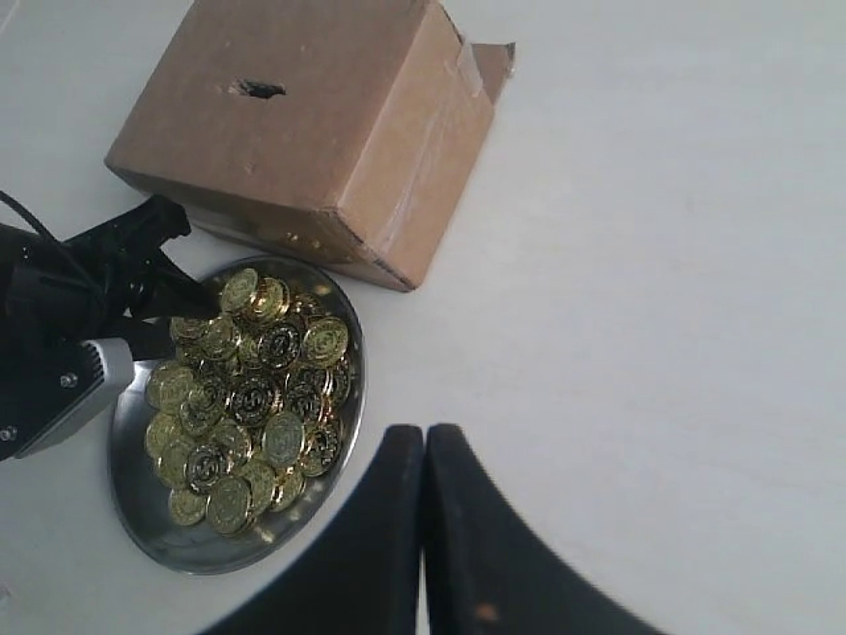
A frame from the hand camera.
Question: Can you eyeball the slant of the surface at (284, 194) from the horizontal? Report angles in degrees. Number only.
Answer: 1

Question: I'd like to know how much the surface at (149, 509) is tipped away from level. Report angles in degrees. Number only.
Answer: 13

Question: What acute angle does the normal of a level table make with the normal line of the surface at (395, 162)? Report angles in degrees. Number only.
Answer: 90

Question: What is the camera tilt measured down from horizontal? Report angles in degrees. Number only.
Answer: 58

